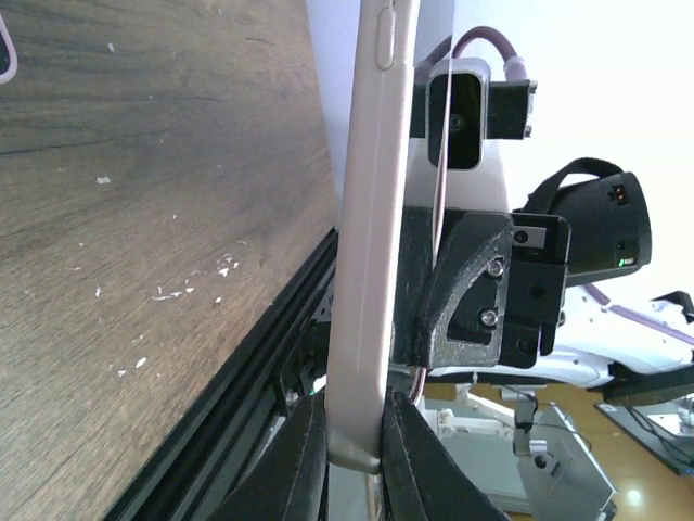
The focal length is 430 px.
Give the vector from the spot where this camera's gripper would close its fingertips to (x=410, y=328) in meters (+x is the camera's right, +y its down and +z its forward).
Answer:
(0.017, -0.016, 0.029)

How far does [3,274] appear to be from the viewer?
174mm

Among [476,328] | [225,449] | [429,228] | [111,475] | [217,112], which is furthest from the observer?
[217,112]

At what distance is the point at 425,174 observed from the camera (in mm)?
122

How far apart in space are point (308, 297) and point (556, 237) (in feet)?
1.236

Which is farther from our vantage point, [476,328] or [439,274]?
[476,328]

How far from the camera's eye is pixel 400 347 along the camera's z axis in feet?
0.391

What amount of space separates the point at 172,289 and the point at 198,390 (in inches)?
3.01

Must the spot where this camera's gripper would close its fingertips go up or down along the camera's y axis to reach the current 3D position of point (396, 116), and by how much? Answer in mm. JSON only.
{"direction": "up", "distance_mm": 64}

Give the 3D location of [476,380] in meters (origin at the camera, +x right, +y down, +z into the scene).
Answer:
(0.235, 0.218, 0.797)

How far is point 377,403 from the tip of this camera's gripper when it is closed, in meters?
0.015

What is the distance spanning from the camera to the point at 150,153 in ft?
0.873

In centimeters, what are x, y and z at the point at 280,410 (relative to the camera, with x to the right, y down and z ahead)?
(-7.1, 14.6, 42.2)

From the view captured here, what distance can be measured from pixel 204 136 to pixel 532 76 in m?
0.517

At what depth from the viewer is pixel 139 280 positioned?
249mm

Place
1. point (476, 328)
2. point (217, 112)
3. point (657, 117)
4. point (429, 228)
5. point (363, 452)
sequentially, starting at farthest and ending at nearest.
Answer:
point (657, 117) → point (217, 112) → point (476, 328) → point (429, 228) → point (363, 452)

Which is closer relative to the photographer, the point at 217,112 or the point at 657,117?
the point at 217,112

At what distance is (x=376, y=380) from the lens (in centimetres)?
8.3

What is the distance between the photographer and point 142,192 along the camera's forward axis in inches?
10.13

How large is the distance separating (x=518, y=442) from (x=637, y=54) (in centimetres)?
73.4

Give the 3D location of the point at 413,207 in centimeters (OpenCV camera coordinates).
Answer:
(1.7, -1.6, 11.9)

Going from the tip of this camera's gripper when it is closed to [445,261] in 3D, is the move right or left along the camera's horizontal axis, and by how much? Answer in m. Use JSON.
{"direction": "right", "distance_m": 0.032}

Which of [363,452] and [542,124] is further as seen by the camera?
[542,124]

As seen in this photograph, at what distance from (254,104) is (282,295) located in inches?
7.73

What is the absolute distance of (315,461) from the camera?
0.067 meters

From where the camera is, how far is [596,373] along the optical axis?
44.4 cm

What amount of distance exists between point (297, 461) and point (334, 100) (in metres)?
0.695
